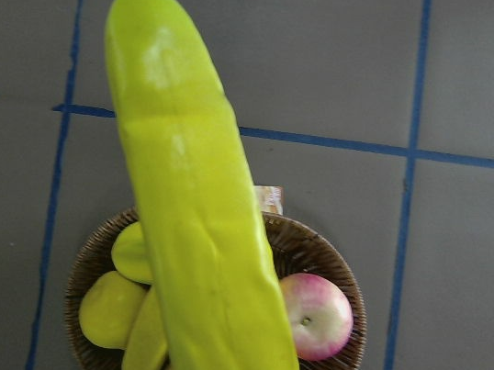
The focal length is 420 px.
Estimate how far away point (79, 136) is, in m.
0.503
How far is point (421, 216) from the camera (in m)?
0.484
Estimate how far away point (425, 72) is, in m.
0.490
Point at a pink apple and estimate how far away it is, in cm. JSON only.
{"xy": [317, 307], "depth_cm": 40.4}
